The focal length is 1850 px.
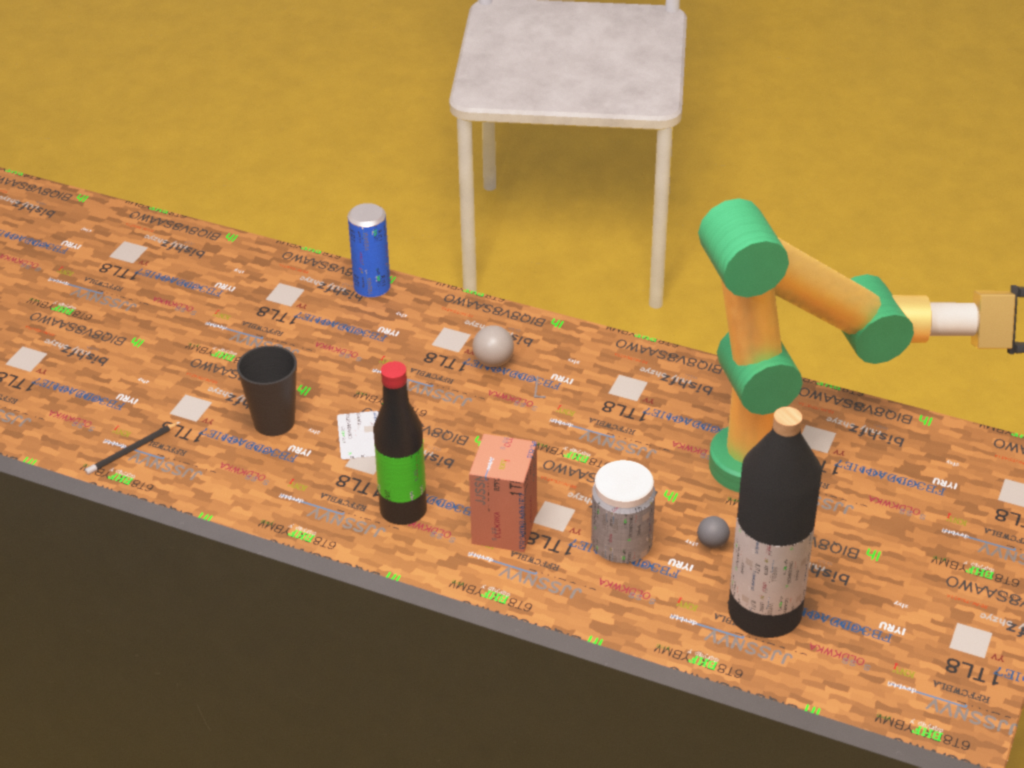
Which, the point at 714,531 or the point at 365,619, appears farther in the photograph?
the point at 714,531

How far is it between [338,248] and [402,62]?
2.447ft

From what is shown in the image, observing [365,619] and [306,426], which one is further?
[306,426]

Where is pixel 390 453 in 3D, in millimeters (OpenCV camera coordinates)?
(-146, 84, 2230)

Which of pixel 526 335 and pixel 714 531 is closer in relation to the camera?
pixel 714 531

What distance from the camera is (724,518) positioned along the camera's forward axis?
7.585 feet

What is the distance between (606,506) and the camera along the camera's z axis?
7.216 feet

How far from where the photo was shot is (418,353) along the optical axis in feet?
8.388

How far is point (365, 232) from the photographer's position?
2.567 m

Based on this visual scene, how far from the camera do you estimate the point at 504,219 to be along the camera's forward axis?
398.7 centimetres

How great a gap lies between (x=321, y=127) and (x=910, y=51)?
4.710 feet

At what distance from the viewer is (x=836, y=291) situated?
2238 mm

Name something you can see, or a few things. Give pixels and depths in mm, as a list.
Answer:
- jar [623,512]: 2193 mm
- card [356,434]: 2434 mm

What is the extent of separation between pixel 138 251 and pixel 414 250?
1223mm

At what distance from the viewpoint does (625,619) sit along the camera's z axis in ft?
7.181

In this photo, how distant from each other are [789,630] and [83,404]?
99.0 cm

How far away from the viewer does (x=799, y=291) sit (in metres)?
2.194

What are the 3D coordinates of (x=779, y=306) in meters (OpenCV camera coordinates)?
(0.542, -0.157, 3.754)
